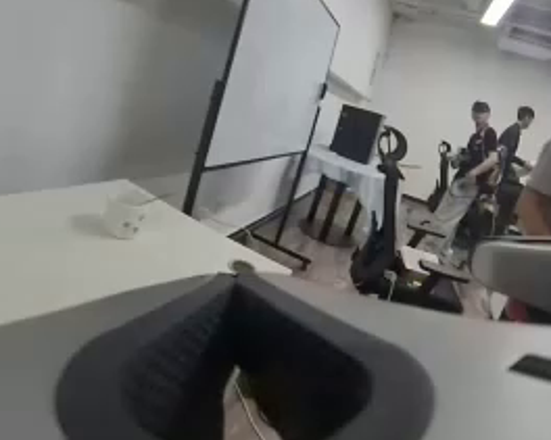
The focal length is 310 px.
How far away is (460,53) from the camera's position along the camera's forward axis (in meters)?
4.357

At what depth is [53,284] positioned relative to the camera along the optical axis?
1.499 ft

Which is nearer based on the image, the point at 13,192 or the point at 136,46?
the point at 13,192

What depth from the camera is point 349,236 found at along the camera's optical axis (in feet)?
10.301

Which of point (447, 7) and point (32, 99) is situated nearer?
point (32, 99)

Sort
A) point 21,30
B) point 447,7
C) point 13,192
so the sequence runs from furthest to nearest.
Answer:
point 447,7 → point 13,192 → point 21,30

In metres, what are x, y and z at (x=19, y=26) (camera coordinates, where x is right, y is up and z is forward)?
(-0.626, 0.446, 0.506)

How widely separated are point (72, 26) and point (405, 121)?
504.3cm

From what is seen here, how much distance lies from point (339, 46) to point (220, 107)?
6.354 feet

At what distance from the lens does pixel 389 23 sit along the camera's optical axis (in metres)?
4.377

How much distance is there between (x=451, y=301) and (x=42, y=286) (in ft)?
5.308

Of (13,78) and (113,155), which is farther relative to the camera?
(113,155)

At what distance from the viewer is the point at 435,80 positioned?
14.927 feet

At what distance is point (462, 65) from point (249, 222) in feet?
14.401

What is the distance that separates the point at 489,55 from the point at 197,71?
5.214 metres

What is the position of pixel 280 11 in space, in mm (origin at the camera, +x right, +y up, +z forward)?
(50, 794, 1045)

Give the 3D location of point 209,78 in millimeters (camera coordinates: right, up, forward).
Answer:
(-290, 643, 1313)

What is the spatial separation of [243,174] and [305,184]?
155.5 cm

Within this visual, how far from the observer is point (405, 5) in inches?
164.83

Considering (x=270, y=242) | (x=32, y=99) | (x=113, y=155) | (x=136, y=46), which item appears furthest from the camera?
(x=270, y=242)

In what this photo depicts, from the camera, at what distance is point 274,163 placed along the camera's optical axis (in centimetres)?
251.3

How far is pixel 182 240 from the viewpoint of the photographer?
0.744 meters

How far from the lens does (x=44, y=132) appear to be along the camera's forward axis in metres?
0.732
